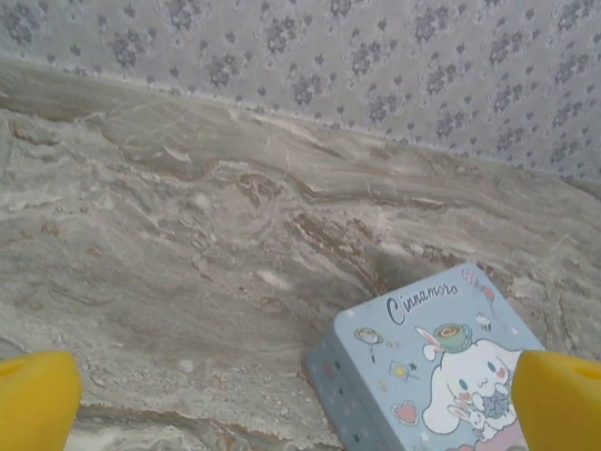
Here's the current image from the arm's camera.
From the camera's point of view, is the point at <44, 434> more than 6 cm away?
yes

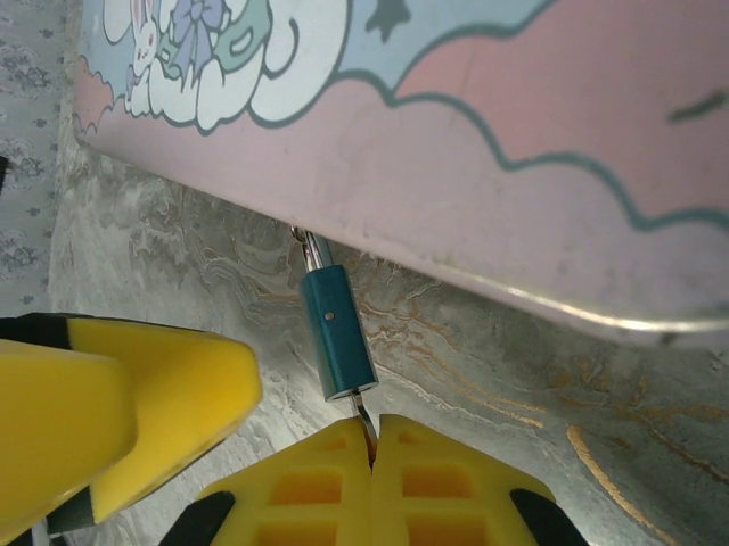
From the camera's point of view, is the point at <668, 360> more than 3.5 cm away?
yes

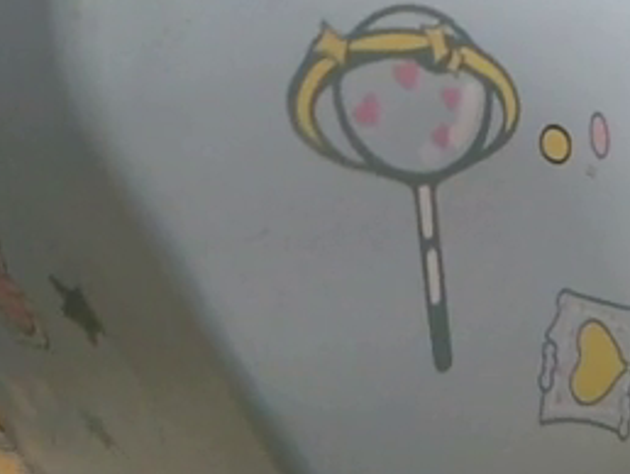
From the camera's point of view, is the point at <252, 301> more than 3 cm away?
yes

